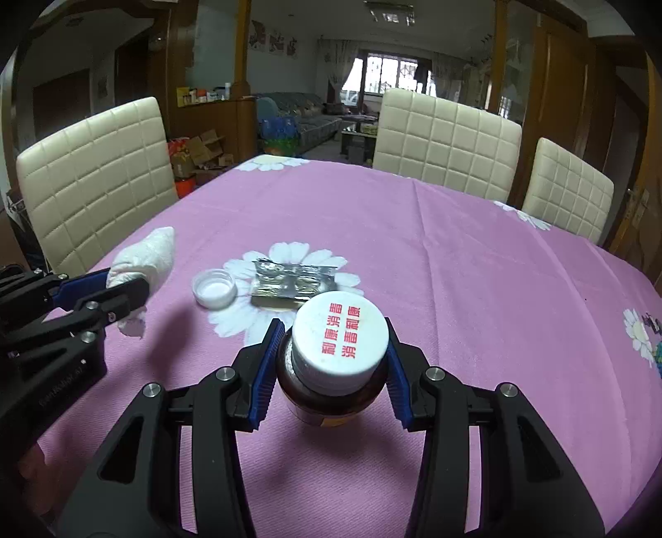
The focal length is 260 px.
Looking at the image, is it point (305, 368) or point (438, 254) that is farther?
point (438, 254)

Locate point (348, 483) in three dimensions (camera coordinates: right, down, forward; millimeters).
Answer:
(10, 124, 106)

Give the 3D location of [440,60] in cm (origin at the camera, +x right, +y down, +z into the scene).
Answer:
(222.8, -415.2, 355.3)

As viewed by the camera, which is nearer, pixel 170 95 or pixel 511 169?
pixel 511 169

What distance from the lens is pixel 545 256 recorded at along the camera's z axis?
31.2cm

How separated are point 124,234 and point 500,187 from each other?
3.145 ft

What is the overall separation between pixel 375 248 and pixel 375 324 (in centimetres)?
21.8

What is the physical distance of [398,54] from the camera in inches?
152.03

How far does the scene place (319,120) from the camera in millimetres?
3721

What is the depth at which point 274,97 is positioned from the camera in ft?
10.885

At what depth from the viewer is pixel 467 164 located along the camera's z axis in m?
0.568

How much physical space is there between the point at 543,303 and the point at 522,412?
27.2 centimetres

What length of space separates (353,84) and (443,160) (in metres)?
5.434

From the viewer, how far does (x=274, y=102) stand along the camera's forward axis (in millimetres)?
2298

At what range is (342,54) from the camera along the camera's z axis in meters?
4.117

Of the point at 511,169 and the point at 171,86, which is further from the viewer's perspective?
the point at 171,86

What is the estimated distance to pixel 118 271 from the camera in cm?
11.8
